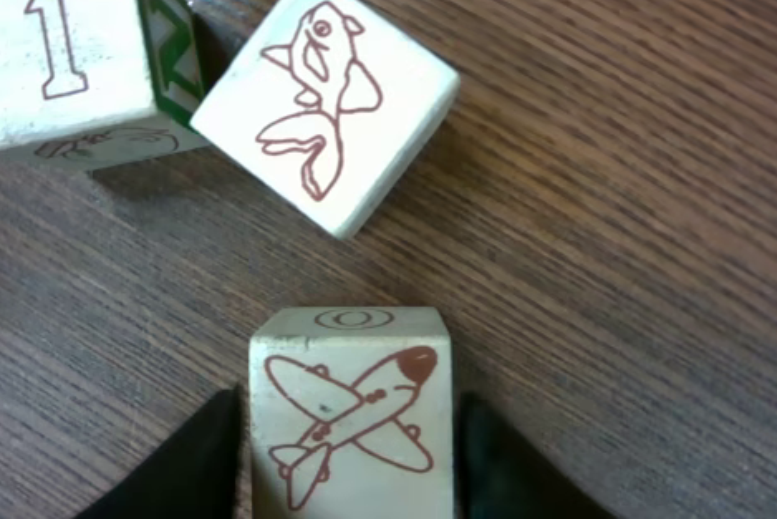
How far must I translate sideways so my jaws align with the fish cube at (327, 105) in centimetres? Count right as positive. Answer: -0.3
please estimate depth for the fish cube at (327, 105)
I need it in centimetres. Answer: 8.0
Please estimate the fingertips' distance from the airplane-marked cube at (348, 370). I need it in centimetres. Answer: 2.1
